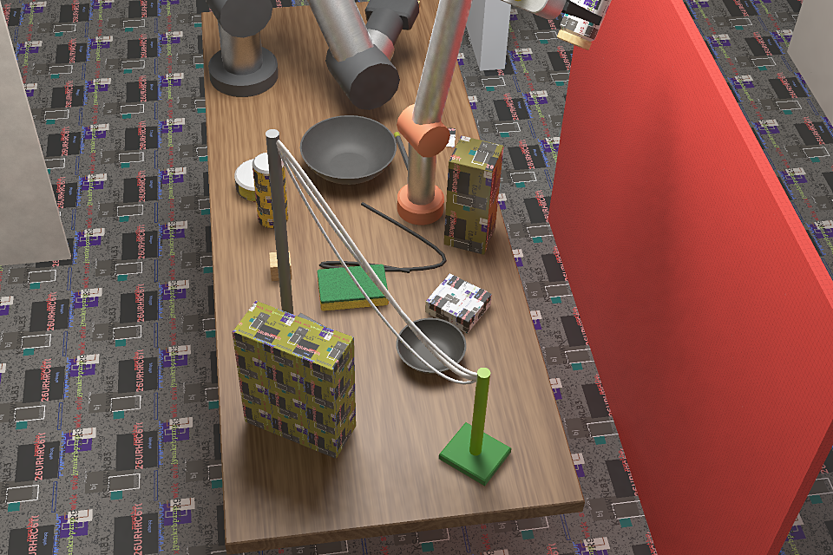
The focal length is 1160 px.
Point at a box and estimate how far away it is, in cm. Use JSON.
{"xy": [472, 194], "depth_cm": 188.6}
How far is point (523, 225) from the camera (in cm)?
305.0
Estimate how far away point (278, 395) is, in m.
1.637
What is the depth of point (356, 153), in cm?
214.0
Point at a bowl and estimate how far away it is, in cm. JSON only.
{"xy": [439, 336], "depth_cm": 184.0}
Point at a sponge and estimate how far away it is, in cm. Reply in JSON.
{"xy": [346, 291], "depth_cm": 187.7}
